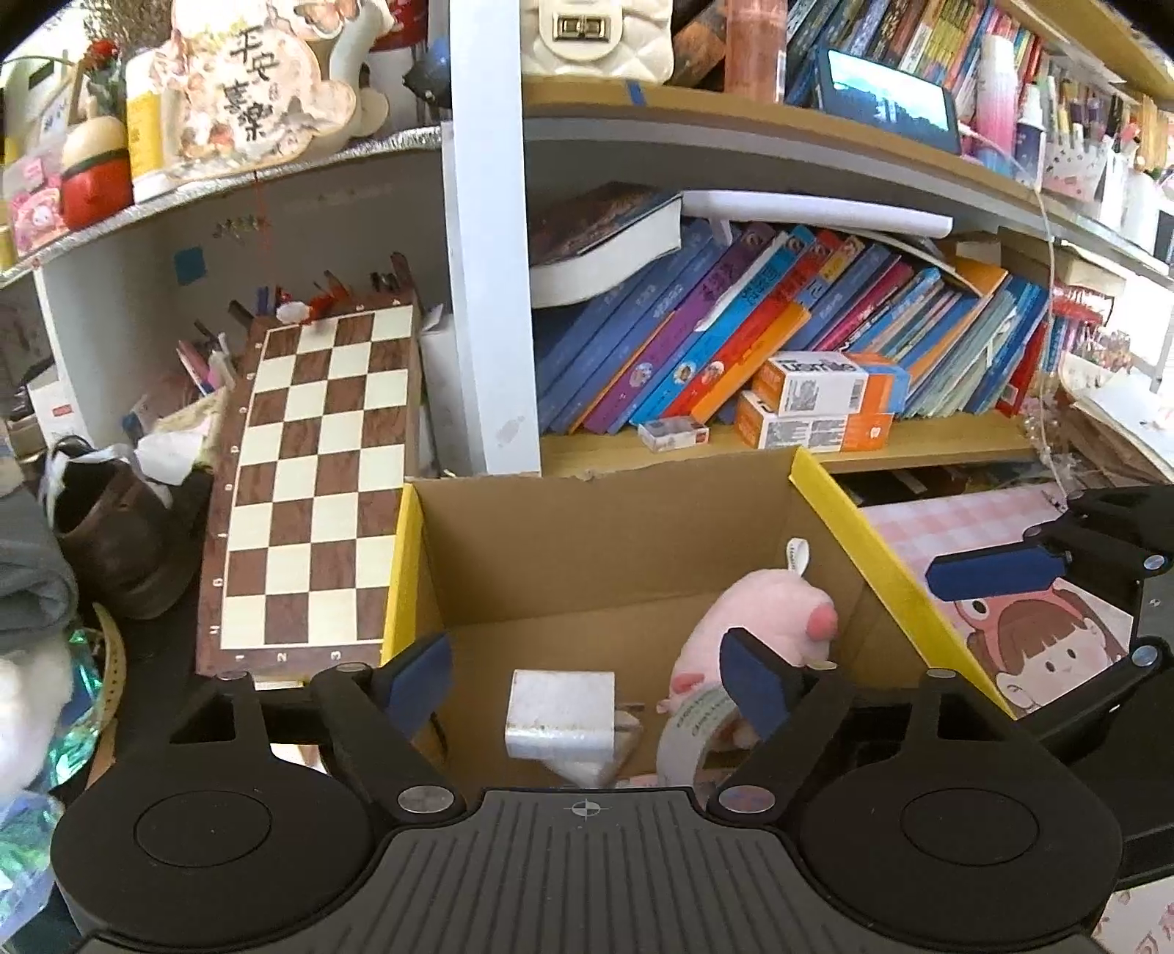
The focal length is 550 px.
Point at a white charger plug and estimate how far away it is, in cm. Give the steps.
Location: (562, 709)
Edge pixels: (507, 714), (614, 718)
Apparent span = √((614 − 507)² + (718 − 714)²) = 107 px
True span ≈ 4.9 cm
Depth = focal length × true span ÷ apparent span = 550 × 4.9 ÷ 107 = 25.2 cm
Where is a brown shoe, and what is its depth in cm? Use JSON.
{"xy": [118, 536], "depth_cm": 24.1}
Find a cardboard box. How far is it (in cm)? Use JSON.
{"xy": [866, 544], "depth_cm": 25.4}
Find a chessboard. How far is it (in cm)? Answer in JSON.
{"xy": [316, 485], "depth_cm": 31.6}
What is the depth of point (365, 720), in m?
0.077
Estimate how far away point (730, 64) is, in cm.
27.8
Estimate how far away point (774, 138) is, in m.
0.377
